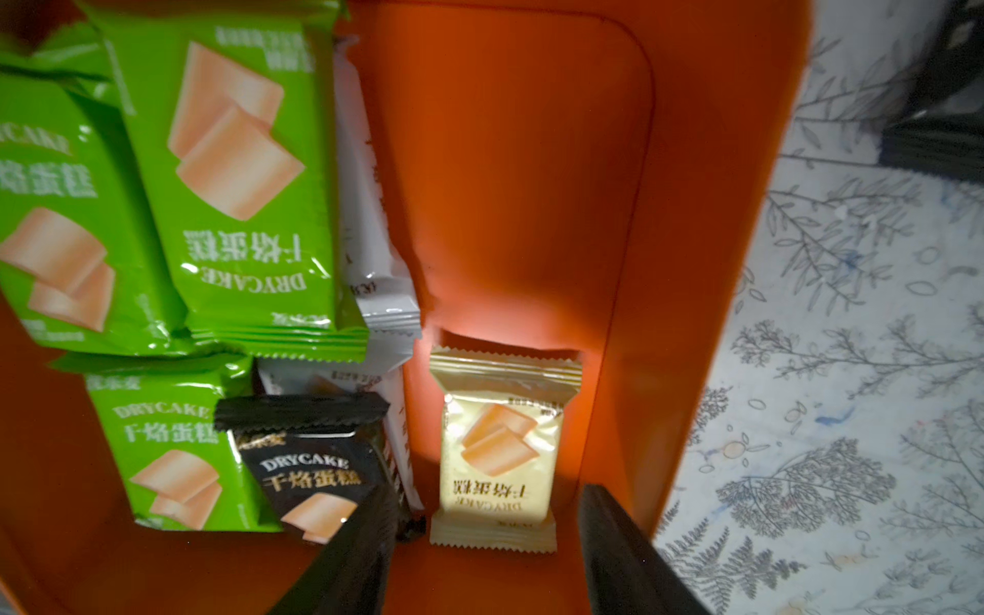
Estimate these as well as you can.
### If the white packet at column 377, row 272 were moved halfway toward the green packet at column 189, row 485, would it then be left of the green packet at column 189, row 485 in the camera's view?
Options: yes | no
no

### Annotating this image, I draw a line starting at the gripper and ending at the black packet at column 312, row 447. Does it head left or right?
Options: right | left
left

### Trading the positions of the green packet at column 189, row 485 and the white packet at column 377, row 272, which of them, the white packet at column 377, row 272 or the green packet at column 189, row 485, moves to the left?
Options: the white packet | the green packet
the white packet

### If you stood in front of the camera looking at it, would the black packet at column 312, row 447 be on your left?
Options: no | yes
no

